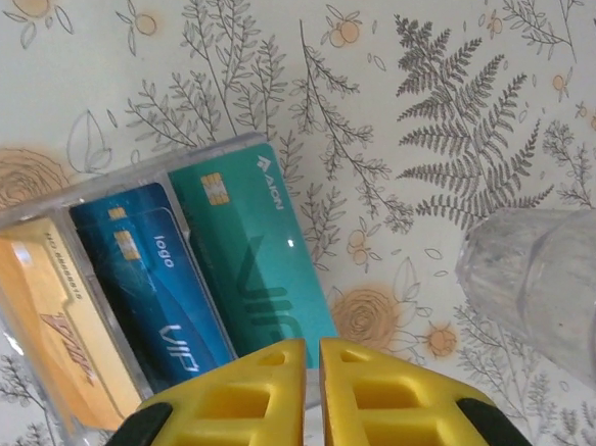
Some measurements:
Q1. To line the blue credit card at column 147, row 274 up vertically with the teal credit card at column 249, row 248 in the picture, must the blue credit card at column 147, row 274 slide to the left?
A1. no

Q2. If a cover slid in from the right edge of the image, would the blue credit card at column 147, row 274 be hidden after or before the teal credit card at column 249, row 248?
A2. after

